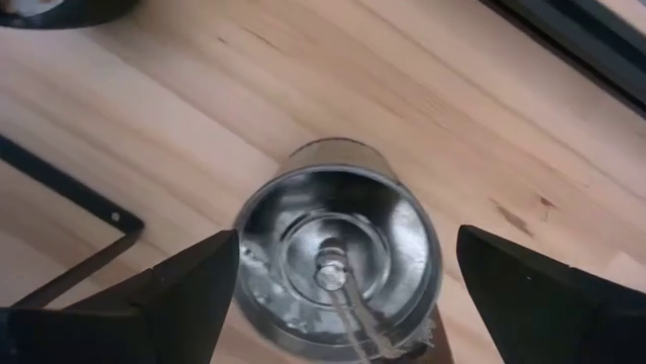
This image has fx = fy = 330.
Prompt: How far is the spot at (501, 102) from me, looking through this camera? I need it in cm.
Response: 18.4

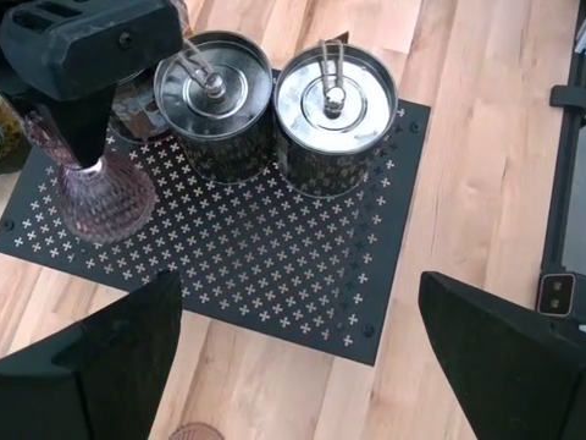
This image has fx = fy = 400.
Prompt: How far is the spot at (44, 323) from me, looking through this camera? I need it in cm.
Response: 42.5

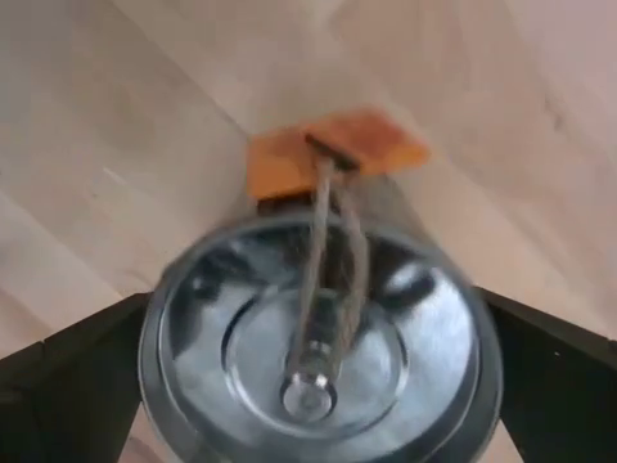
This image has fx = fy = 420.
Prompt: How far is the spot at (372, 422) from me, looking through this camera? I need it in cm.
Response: 9.2

